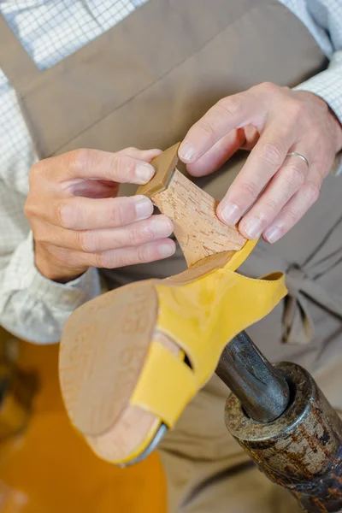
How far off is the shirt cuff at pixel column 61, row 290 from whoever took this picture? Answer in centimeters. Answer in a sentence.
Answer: The range from the camera to the shirt cuff at pixel column 61, row 290 is 53 centimeters.
